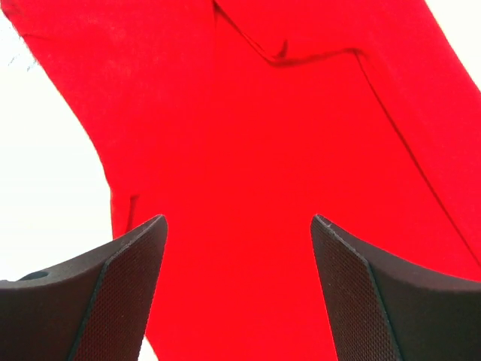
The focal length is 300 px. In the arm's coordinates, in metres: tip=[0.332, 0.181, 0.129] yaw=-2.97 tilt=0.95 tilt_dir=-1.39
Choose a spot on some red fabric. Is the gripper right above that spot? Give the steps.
Red fabric: at (278, 113)
Going straight down, the gripper lands at: (241, 215)
Gap right in the picture: about 0.033 m
Gap up in the picture: about 0.091 m
Picture right, in the arm's axes = (cos(yaw), sin(yaw)) = (cos(-2.97), sin(-2.97)) = (-0.985, -0.171)
Picture up, in the arm's axes = (-sin(yaw), cos(yaw)) = (0.171, -0.985)
Move = gap right * picture right + gap up * picture up = 0.033 * (-0.985, -0.171) + 0.091 * (0.171, -0.985) = (-0.017, -0.095) m
New position = tip + move = (0.332, 0.181) + (-0.017, -0.095) = (0.315, 0.086) m
Distance to move = sqrt((-0.017)^2 + (-0.095)^2) = 0.097 m
Lined up (within 0.02 m)? 0.097 >= 0.02, so no
